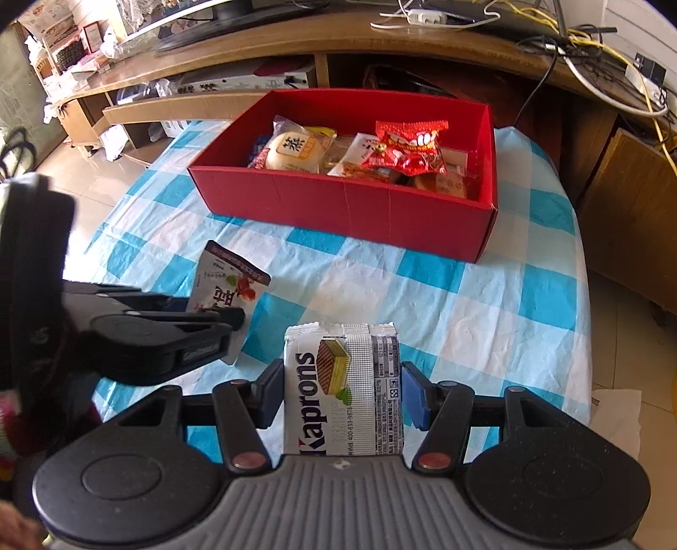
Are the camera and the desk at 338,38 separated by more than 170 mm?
Yes.
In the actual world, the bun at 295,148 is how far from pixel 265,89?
228 mm.
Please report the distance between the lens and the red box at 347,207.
254 mm.
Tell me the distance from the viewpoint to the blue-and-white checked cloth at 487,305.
238 mm.
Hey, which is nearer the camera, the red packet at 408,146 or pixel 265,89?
The red packet at 408,146.
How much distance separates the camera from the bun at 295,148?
275 mm.
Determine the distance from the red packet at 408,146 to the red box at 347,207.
90 mm.
